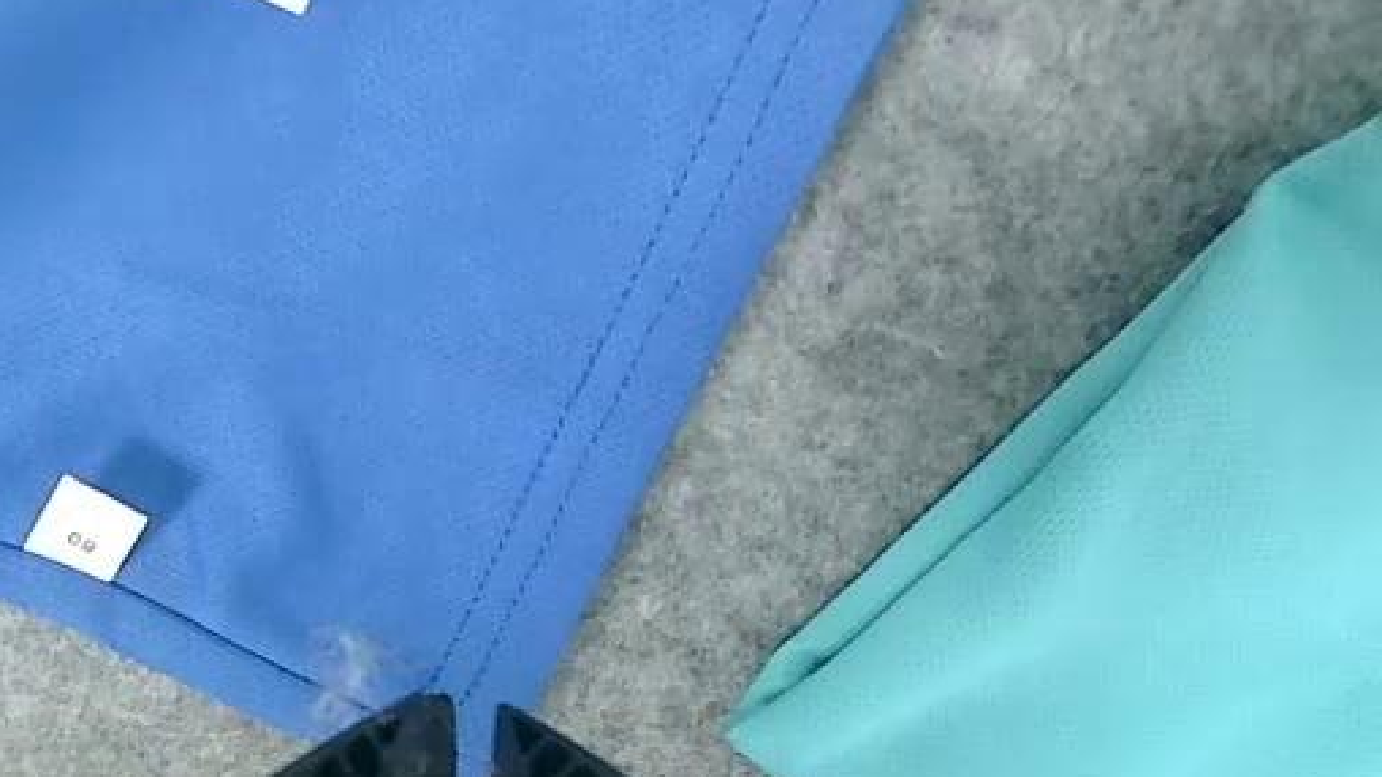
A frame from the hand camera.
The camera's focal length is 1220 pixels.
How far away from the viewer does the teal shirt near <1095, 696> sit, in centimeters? 20.0 cm.
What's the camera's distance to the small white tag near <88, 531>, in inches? 8.0 in.
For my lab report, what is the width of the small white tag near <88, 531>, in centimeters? 1.5 cm.
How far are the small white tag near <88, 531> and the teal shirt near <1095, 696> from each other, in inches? 6.6 in.
